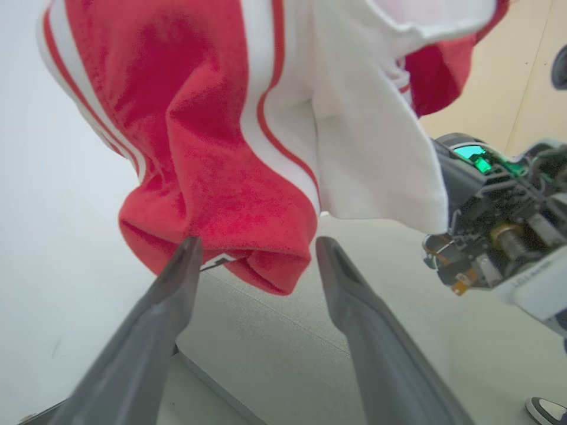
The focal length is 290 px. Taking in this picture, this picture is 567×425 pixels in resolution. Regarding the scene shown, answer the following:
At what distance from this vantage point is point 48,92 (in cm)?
38.7

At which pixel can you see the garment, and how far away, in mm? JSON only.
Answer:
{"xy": [217, 177], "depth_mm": 95}

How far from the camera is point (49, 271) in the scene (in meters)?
0.463

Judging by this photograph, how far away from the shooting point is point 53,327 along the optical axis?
49.6cm

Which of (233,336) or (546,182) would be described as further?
(233,336)

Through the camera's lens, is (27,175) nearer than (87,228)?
Yes

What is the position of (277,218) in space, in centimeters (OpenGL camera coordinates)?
(-0.2, -0.2, -10.3)

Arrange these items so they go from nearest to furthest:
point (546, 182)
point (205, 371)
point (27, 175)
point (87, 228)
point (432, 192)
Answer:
point (432, 192) → point (546, 182) → point (27, 175) → point (87, 228) → point (205, 371)

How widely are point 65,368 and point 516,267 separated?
730mm

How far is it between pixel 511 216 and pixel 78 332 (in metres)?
0.691

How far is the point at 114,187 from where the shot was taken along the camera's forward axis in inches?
20.24

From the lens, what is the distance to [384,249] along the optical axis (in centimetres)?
81.7

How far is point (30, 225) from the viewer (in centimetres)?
41.9

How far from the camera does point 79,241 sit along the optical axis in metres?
0.490

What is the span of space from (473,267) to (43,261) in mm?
583

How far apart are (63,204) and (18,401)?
1.238ft

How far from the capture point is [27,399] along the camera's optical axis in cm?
49.0

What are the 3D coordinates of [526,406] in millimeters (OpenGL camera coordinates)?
(686, -550, -824)
